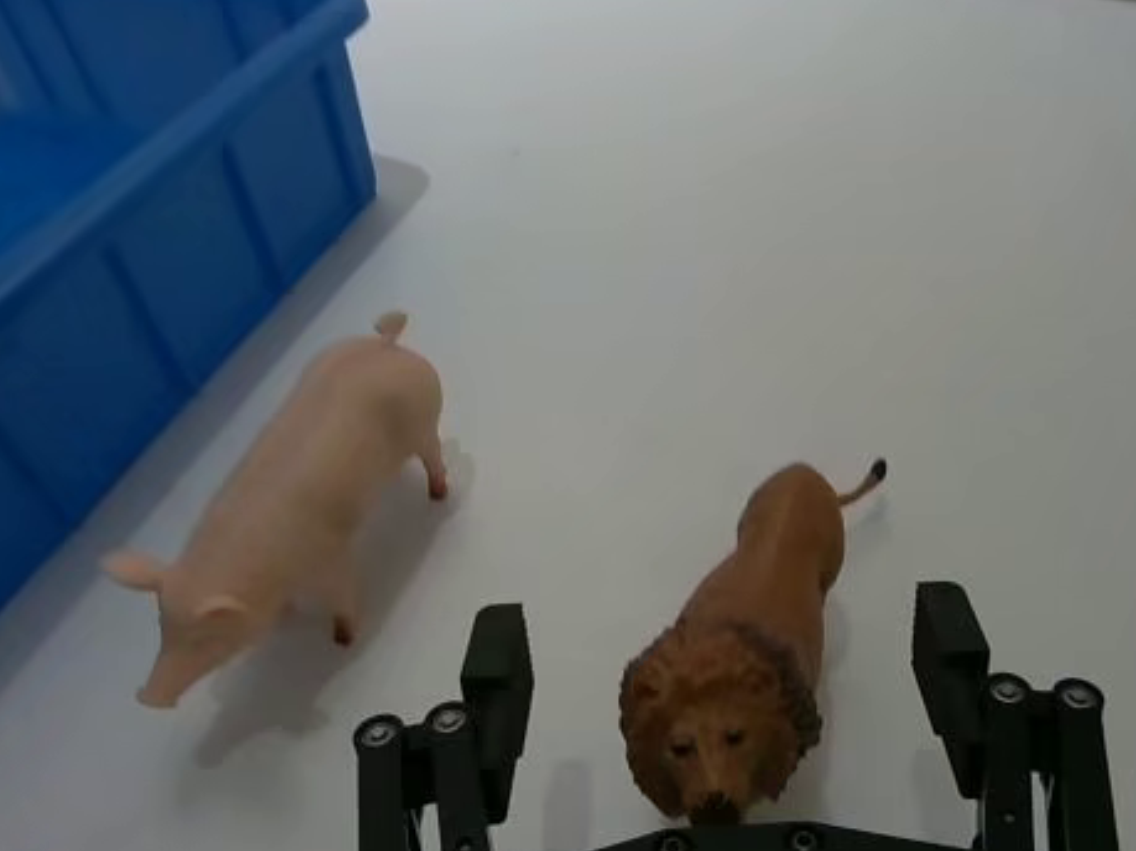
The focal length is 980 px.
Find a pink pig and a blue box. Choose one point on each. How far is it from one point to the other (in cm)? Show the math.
Pink pig: at (271, 540), depth ≈ 19.5 cm
Blue box: at (100, 251), depth ≈ 22.8 cm
Difference across the image ≈ 8.3 cm
Depth difference = 22.8 - 19.5 = 3.3 cm
Straight-line distance = sqrt(difference across the image^2 + depth difference^2) = sqrt(8.3^2 + 3.3^2) = 8.9 cm
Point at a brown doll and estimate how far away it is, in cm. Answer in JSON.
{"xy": [716, 696], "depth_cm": 15.8}
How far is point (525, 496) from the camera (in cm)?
26.0
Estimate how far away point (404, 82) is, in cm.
40.5
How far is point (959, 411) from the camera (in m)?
0.29
